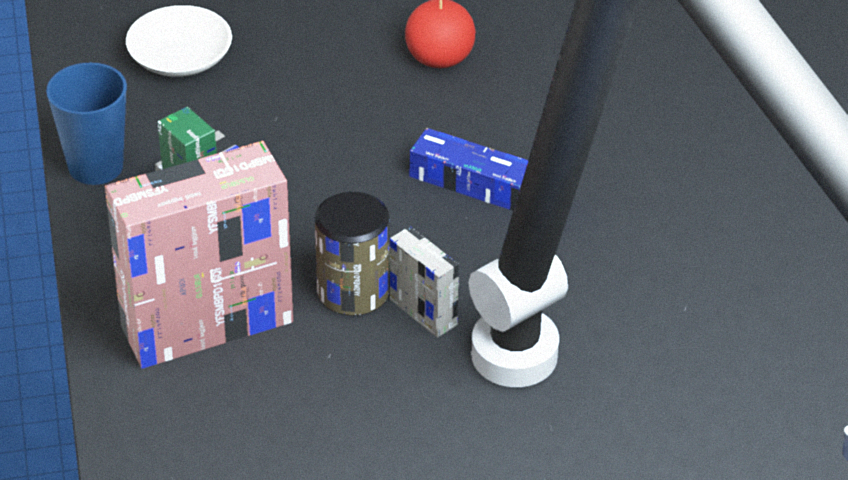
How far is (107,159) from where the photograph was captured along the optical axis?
2.494m

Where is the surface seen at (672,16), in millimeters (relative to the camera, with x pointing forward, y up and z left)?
(2735, 260, -290)

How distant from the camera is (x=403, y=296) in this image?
237.0 cm

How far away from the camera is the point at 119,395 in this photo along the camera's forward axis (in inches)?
90.45

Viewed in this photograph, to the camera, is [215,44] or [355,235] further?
[215,44]

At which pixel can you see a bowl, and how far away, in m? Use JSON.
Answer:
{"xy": [179, 40], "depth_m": 2.689}

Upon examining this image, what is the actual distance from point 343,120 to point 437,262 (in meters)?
0.341

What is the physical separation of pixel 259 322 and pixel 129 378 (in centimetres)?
14.1

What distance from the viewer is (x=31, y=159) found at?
383.6 centimetres

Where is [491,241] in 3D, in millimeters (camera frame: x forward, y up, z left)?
(2459, -2, -71)

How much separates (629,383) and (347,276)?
0.299 m

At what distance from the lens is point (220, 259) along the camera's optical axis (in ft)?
7.444

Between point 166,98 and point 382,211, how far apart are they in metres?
0.403

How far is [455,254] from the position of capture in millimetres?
2444

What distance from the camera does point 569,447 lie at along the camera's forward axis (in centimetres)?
225.3

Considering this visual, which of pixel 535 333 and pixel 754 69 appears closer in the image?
pixel 754 69

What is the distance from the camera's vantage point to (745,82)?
1.797 m

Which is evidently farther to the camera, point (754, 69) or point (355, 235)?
point (355, 235)
